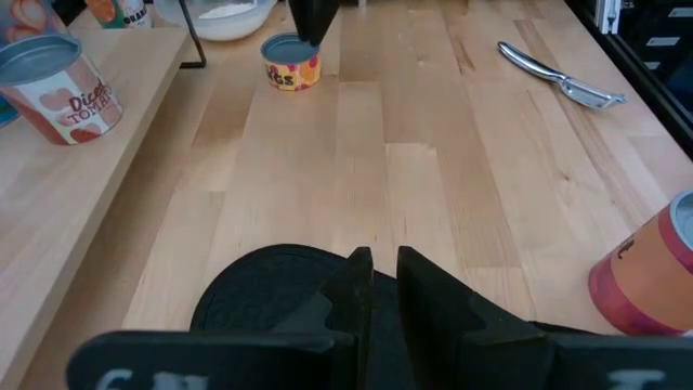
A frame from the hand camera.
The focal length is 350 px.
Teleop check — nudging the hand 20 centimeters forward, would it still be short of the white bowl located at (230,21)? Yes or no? Yes
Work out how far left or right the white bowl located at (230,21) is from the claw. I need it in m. Left: 0.157 meters
